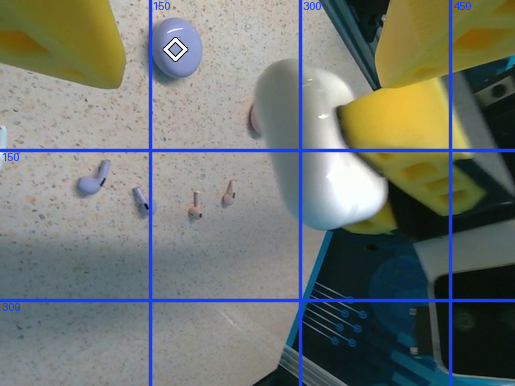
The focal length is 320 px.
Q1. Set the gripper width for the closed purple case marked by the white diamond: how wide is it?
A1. Approximately 4.6cm.

